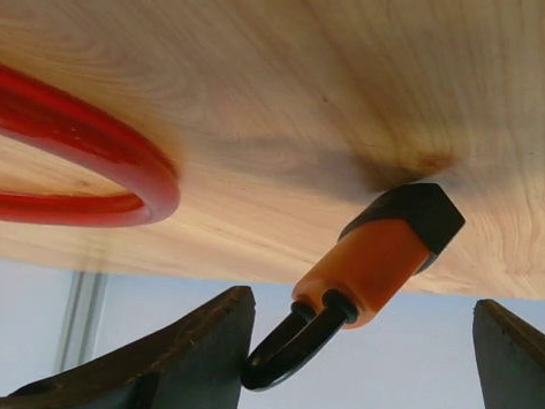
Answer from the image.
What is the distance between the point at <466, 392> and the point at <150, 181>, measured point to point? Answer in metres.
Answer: about 0.406 m
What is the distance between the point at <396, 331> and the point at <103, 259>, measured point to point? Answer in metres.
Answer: about 0.301 m
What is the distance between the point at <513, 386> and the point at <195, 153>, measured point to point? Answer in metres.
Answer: about 0.104 m
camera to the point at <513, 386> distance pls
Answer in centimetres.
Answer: about 9.5 cm
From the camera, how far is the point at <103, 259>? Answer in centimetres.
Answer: about 52.4 cm
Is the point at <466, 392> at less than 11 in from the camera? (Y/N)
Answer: N
